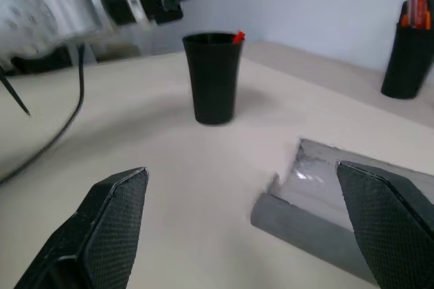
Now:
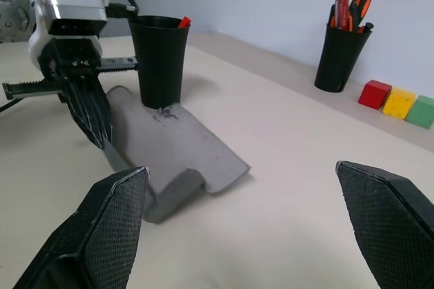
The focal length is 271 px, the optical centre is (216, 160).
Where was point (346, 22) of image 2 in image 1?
[423, 20]
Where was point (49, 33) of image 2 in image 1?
moved
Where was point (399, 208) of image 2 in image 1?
on the gripper
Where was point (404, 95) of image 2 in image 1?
out of view
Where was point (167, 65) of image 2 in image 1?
[221, 82]
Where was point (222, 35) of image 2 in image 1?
[276, 44]
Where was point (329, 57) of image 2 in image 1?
[400, 61]
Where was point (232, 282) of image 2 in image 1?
out of view
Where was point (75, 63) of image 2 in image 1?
moved
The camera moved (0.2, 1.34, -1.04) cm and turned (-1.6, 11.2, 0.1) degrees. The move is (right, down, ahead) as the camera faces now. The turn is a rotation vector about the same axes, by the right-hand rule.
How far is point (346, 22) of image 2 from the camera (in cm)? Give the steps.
Match in image 1: (423, 20)
Lens distortion: small
Without the rotation = (423, 20) rotated by (1.6, -11.2, -0.1) degrees = (351, 27)
Parallax in x = 351 − 346 = 5 px, too small to triangulate
Depth by eye ≈ 46.7 cm
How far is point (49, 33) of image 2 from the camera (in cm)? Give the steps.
Match in image 1: it moved, so can't triangulate
Depth by eye ≈ 23.7 cm
